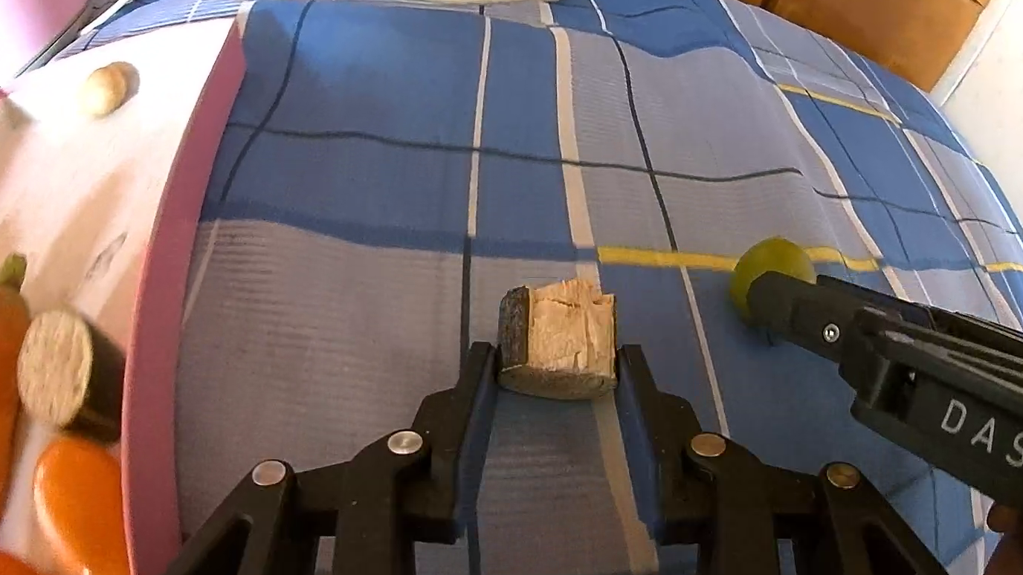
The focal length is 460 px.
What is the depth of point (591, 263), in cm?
16.1
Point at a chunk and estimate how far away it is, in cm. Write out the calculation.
Location: (560, 341)
Endpoints: (497, 339), (615, 339)
Size in pixels = 615 - 497 = 118 px
Actual size ≈ 3.0 cm
Depth = focal length * actual size / size in pixels = 460 * 3.0 / 118 = 11.7 cm
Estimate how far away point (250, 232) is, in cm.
13.2
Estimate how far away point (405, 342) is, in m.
0.126
